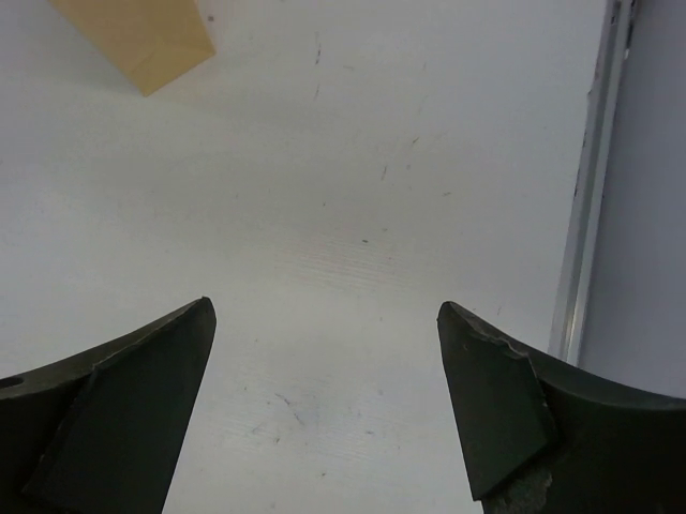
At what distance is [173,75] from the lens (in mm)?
394

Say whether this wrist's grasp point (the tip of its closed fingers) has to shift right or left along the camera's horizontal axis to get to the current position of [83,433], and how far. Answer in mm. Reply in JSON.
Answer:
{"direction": "left", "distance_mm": 40}

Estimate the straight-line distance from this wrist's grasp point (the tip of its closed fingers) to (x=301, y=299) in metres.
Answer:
0.240

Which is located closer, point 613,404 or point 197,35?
point 613,404

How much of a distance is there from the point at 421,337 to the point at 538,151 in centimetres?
21.8

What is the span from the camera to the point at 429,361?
0.385 meters

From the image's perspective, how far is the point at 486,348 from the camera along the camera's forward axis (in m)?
0.104

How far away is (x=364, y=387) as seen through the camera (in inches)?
14.98

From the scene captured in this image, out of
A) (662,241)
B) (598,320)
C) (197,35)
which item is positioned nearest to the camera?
(662,241)

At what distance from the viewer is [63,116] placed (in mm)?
395

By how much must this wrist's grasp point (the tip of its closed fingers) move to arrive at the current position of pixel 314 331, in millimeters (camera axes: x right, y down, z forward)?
(-20, 45, 234)

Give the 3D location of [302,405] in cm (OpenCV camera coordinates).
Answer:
(-3.6, 12.7, 37.6)

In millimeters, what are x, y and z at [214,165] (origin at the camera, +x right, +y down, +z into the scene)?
(-122, -93, 396)

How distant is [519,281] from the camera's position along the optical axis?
397 millimetres

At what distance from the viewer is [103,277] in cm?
38.1

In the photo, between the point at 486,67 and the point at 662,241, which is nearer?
the point at 662,241

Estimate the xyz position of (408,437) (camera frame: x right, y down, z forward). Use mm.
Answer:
(59, 157, 377)

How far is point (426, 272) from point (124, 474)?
332mm

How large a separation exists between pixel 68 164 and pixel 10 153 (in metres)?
0.055

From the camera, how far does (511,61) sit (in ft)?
1.383

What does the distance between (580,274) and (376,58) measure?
0.957ft

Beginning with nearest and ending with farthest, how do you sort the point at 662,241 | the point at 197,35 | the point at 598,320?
1. the point at 662,241
2. the point at 197,35
3. the point at 598,320

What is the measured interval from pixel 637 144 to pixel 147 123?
47.4 centimetres

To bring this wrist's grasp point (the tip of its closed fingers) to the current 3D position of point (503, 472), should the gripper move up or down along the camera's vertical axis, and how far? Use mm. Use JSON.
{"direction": "down", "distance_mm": 30}

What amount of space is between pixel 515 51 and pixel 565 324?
0.911 ft

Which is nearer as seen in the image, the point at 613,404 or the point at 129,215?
the point at 613,404

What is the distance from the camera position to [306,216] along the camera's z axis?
0.395 metres
